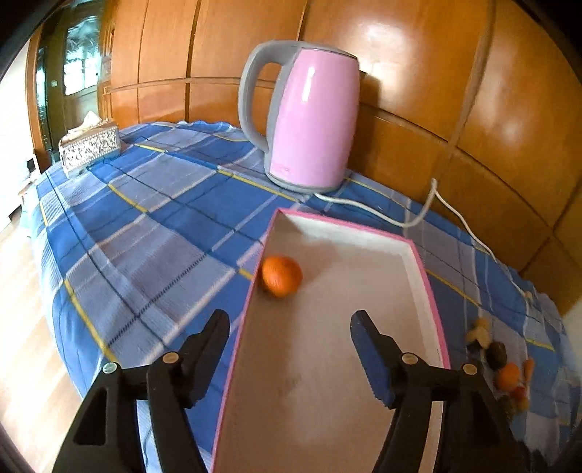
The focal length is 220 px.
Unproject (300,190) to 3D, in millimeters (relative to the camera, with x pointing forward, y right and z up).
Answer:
(352, 18, 101)

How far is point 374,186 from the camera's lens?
16.74 inches

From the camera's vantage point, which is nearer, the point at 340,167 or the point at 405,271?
the point at 405,271

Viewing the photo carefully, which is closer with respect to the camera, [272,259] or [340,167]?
[272,259]

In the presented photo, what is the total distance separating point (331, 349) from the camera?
0.182 meters

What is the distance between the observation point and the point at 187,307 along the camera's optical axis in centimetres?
18.8

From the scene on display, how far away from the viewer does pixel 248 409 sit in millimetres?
136

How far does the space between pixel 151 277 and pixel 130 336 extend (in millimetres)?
69

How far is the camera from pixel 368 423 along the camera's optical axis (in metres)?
0.136

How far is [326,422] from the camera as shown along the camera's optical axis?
13.6cm

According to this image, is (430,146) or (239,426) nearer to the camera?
(239,426)

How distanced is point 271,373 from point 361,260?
0.173 m

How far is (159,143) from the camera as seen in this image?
0.461 metres

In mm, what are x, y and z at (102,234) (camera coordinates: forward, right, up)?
(227, -256, 26)

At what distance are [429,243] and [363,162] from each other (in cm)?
23.9

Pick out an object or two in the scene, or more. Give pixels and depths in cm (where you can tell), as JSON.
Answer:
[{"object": "pink-rimmed tray", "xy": [429, 291], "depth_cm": 21.4}, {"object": "patterned tissue box", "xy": [91, 147]}, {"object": "pink kettle", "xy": [313, 120], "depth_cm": 27.7}]

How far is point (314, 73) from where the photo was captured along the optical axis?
23.0cm

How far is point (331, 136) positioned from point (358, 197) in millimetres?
129
